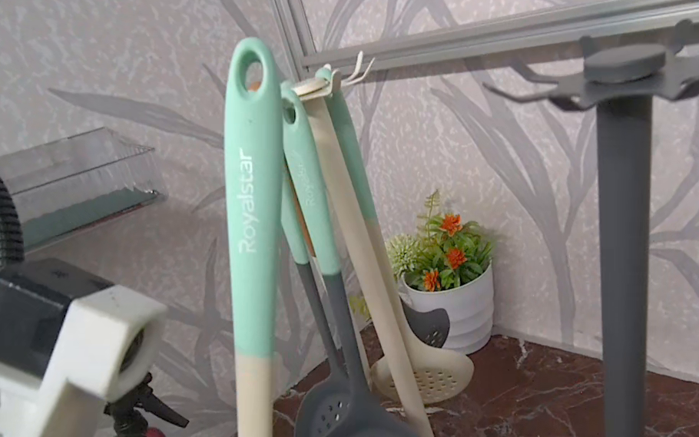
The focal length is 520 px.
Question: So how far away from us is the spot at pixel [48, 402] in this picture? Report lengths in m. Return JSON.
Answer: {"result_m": 0.187}

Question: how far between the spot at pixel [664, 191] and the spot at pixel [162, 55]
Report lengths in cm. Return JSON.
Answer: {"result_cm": 63.9}

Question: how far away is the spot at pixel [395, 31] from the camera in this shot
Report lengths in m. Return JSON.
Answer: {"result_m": 0.740}

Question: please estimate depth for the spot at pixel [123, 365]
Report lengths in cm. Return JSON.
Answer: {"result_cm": 19.3}

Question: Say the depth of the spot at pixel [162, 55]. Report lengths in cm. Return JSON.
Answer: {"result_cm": 76.3}

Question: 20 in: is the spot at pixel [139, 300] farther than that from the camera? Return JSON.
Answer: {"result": false}

